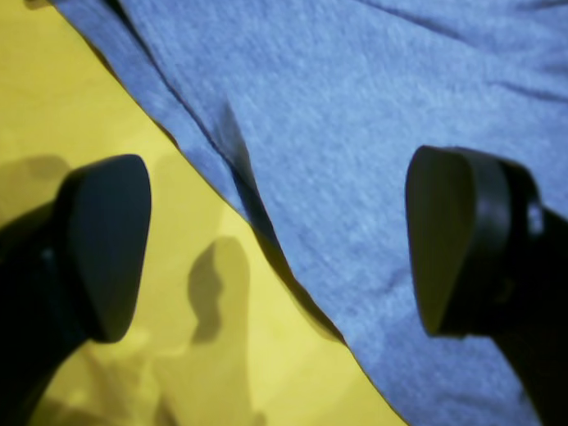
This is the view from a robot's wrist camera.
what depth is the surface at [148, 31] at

18.3 cm.

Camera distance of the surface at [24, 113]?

17.6 cm.

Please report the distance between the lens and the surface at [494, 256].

7.0 cm.

